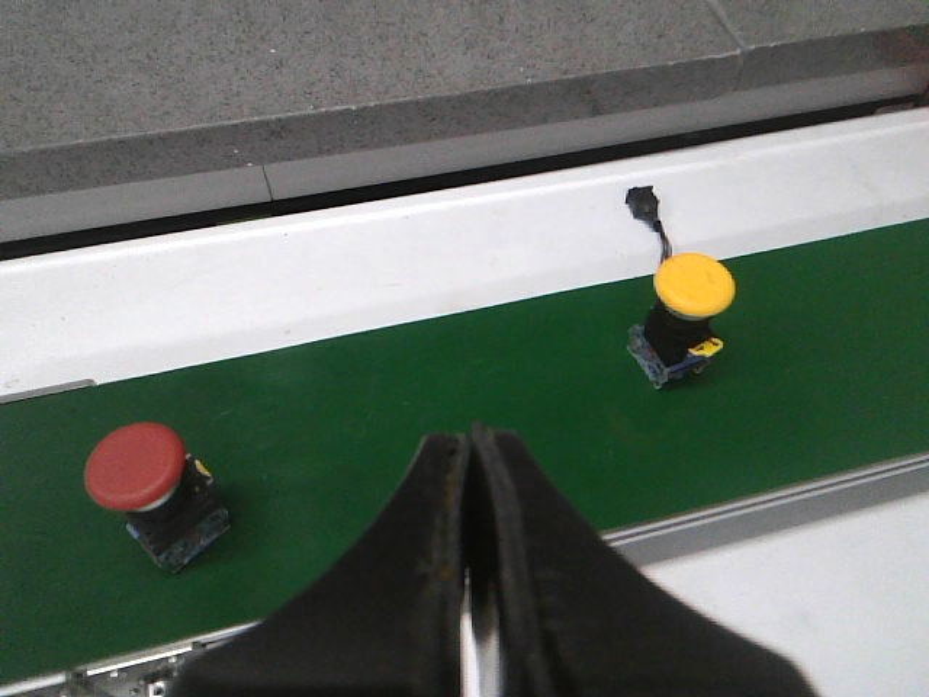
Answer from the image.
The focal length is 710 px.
Were the yellow button @ x=694, y=286 and the red-capped button @ x=134, y=471 swapped, would the camera then see the red-capped button @ x=134, y=471 to the left or right of the yellow button @ x=694, y=286?
right

Want the yellow button @ x=694, y=286 closer to the image centre? Push it from which side, right or left?
right

If this photo were printed on thin paper and viewed from the printed side, on which side would the red-capped button @ x=134, y=471 be: left or right?
left

